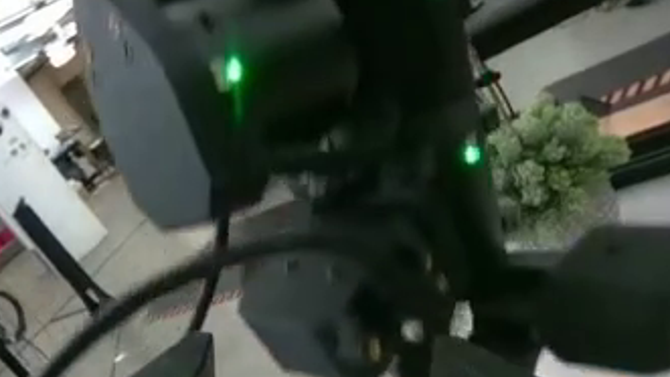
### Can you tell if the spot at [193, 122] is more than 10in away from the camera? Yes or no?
no

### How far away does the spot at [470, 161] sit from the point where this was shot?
approx. 8.8in

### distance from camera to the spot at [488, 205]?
approx. 9.2in

